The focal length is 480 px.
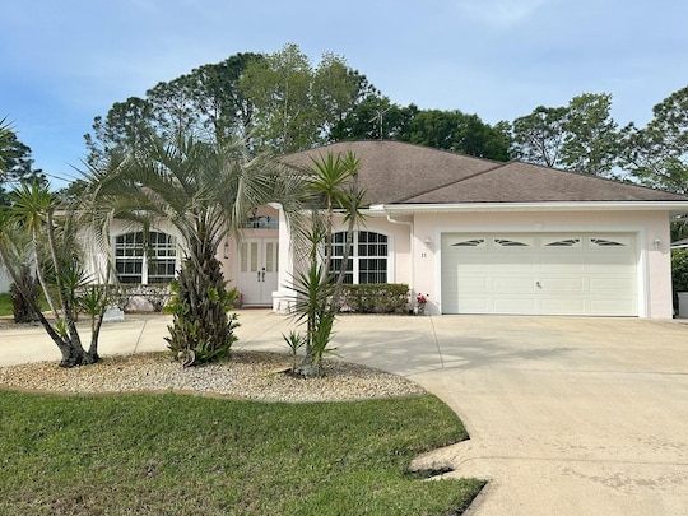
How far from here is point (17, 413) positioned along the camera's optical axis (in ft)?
17.2

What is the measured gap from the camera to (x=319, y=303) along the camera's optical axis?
6.49m

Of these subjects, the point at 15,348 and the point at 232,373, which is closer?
the point at 232,373

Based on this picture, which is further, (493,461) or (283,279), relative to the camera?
(283,279)

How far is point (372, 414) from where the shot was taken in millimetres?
5143

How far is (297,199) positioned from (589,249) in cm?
1017

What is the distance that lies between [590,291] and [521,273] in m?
1.90

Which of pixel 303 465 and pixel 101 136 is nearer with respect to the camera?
pixel 303 465

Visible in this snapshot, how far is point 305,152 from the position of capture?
18948 millimetres

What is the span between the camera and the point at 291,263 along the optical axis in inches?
556

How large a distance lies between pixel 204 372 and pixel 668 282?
1246 cm

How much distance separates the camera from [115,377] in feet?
21.5

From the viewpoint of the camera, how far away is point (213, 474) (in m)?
4.00

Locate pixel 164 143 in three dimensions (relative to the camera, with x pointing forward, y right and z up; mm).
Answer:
(6605, -2457, 1577)

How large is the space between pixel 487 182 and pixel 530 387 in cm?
960

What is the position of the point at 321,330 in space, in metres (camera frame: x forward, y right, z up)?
(6.34, -0.29, -0.94)

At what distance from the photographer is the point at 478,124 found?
37.8m

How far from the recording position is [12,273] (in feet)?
24.9

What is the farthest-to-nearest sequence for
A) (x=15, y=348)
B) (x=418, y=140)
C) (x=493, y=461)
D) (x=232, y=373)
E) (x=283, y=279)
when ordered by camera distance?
(x=418, y=140) > (x=283, y=279) > (x=15, y=348) > (x=232, y=373) > (x=493, y=461)

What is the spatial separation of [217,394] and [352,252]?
9.34 meters

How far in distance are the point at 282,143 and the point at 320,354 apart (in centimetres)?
3060

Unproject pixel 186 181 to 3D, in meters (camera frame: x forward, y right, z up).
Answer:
(6.66, -2.17, 1.06)

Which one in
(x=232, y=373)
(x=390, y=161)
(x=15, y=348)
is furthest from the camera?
(x=390, y=161)
